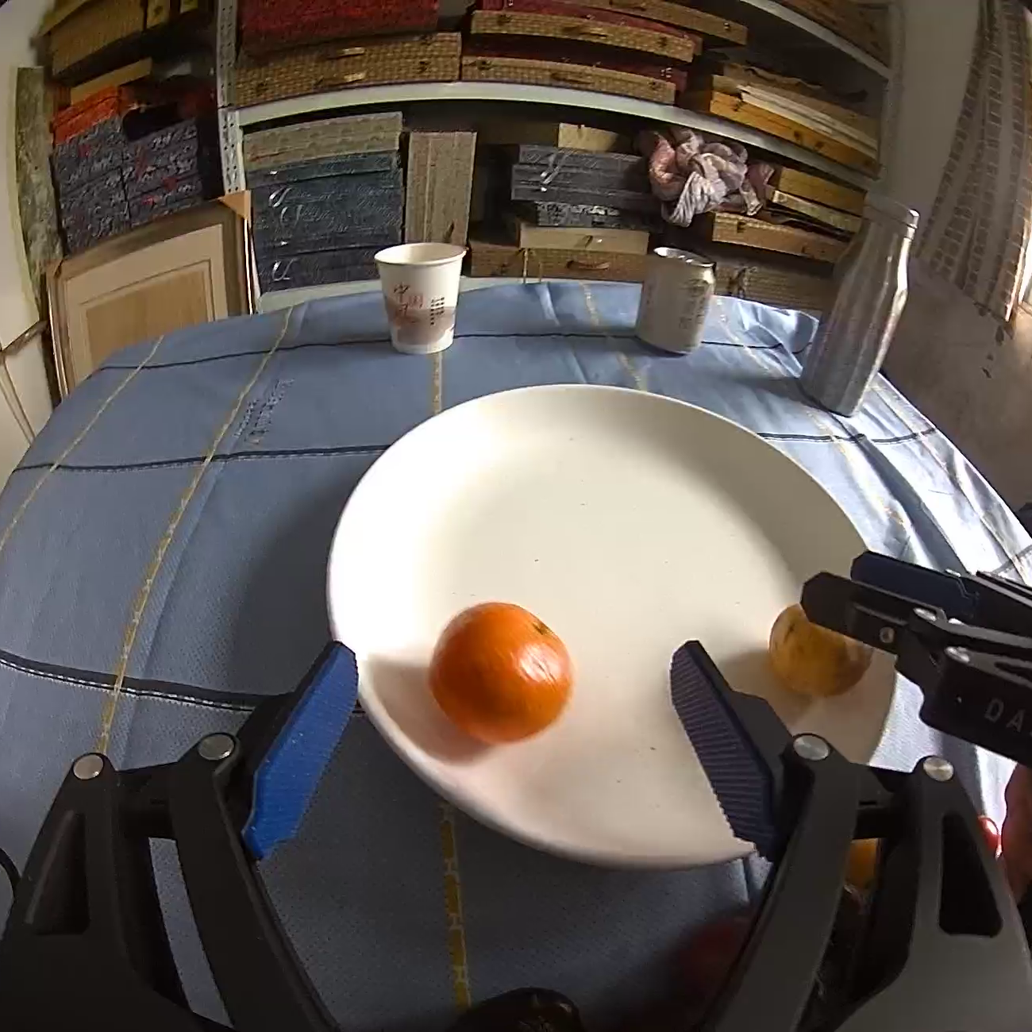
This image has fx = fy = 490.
**How far away from the viewer does the big orange sit (cm)? Format: JSON**
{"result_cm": 13.2}

**What does the big orange measure across (cm)? Format: JSON**
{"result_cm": 4.3}

**How far from the camera would you say the can near <676, 295> is (cm)? Format: JSON**
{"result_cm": 37.2}

